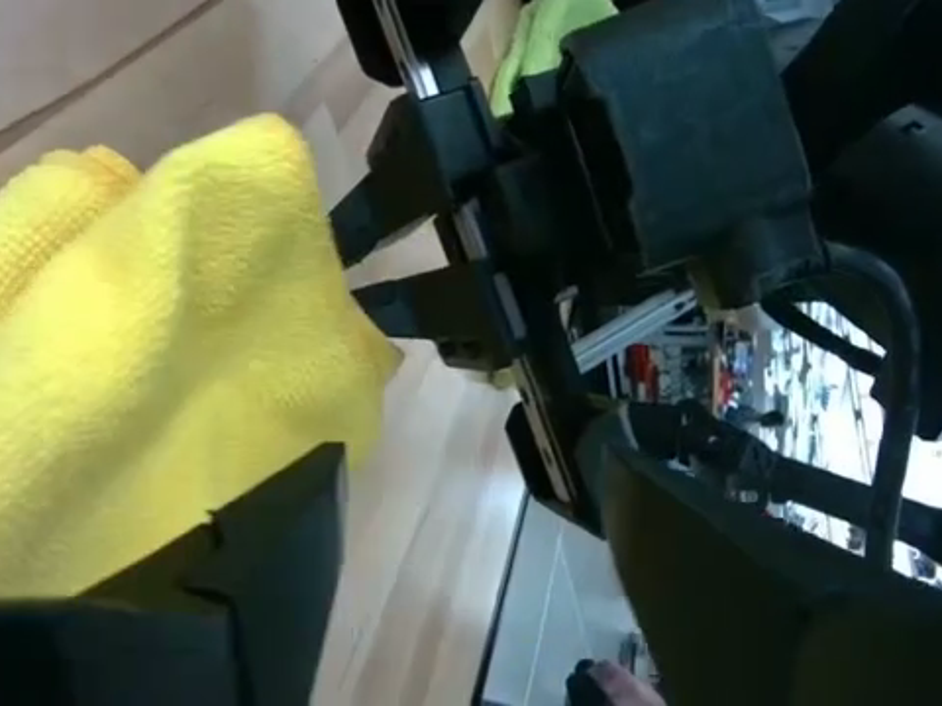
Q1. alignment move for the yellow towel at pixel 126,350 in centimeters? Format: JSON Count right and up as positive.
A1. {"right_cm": -6.3, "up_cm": 1.8}

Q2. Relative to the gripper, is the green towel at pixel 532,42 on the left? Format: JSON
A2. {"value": false}

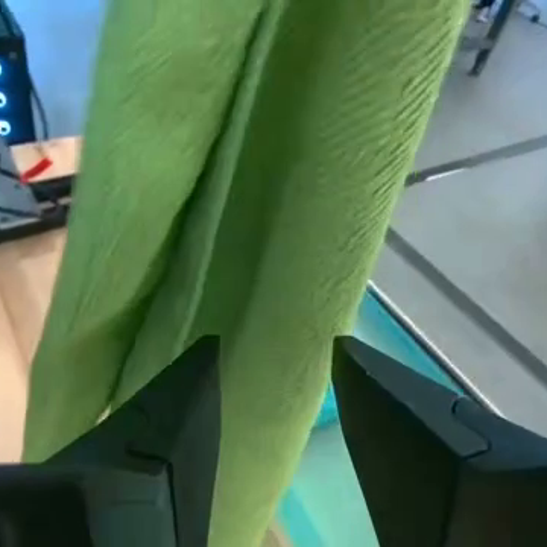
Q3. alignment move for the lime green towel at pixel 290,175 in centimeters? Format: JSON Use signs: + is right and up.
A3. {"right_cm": 0.0, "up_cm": 3.8}

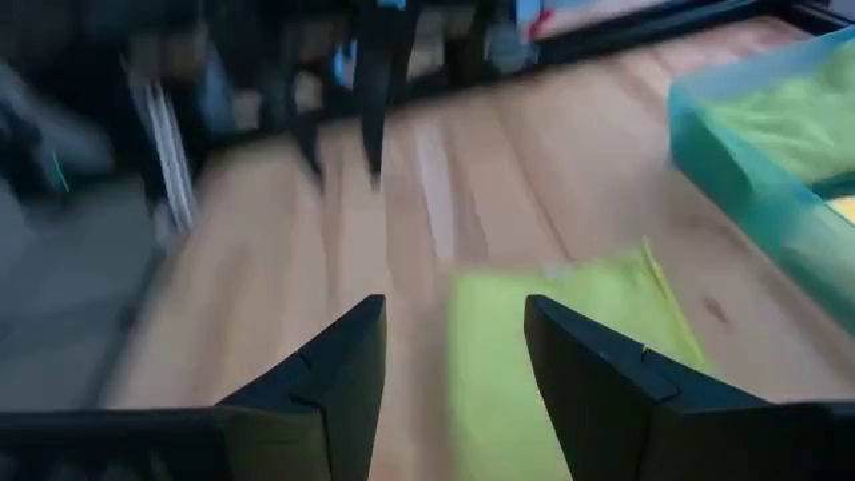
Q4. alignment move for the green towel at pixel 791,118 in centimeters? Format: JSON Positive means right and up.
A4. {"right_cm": 25.8, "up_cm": 2.9}

